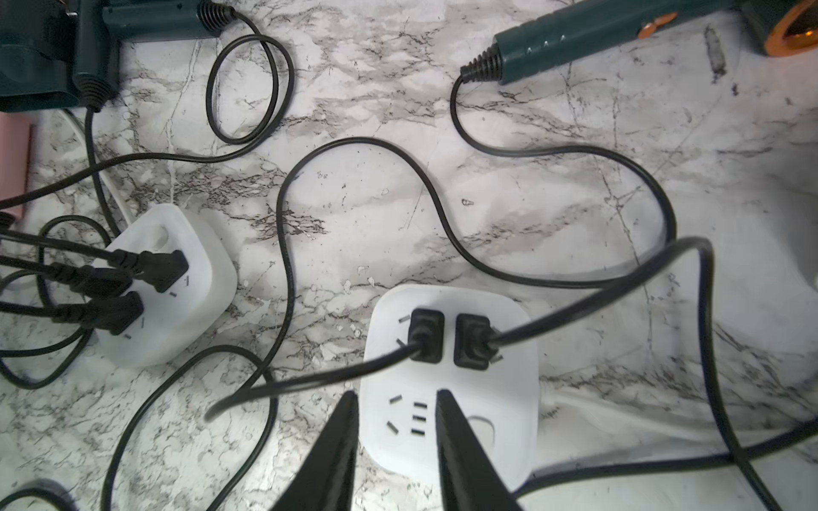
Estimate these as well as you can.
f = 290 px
[request] How close are the fingertips to the black plug at <157, 268>, distance-wise in inches?
[reply] 7.7 in
[request] In which direction and by how much should the end effector translate sideways to align with the white socket block at <180, 313> in inches?
[reply] left: 6.1 in
[request] How far must the end effector move forward until its tips are level with the white socket block at <180, 313> in inches?
[reply] 3.9 in
